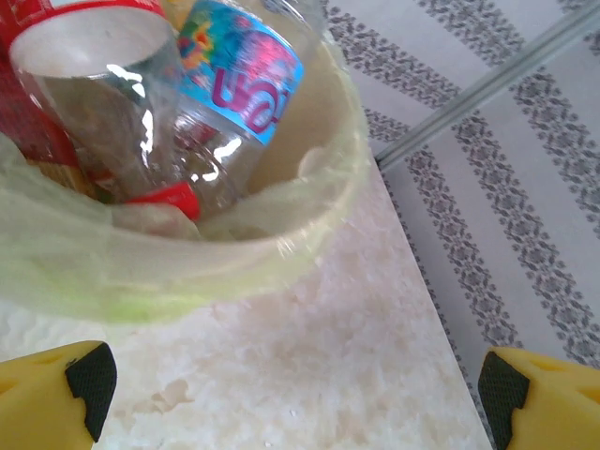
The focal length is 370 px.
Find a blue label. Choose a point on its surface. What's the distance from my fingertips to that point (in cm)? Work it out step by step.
Where the fingertips would meet: at (296, 362), depth ≈ 9.4 cm
Blue label: at (239, 80), depth ≈ 17.8 cm
Forward = object depth − fingertip depth = 17.8 − 9.4 = 8.4 cm
Right of the fingertips ≈ -2.7 cm
Down from the fingertips ≈ -10.6 cm
Total distance = √(forward² + right² + down²) = √(8.4² + (-2.7)² + (-10.6)²) = 13.8 cm
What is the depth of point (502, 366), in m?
0.084
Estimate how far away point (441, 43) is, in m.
0.639
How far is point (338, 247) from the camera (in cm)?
66.6
